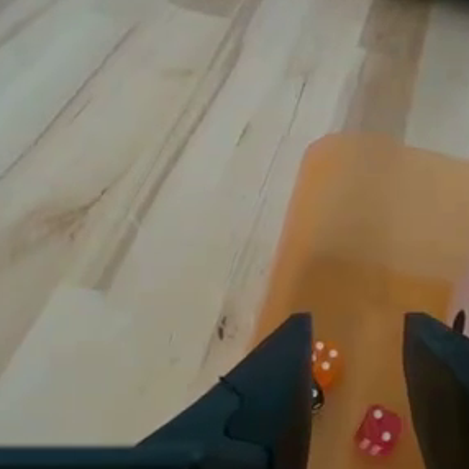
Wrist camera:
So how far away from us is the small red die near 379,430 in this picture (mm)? 200 millimetres or so.
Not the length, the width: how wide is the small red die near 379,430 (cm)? The small red die near 379,430: about 1.5 centimetres.
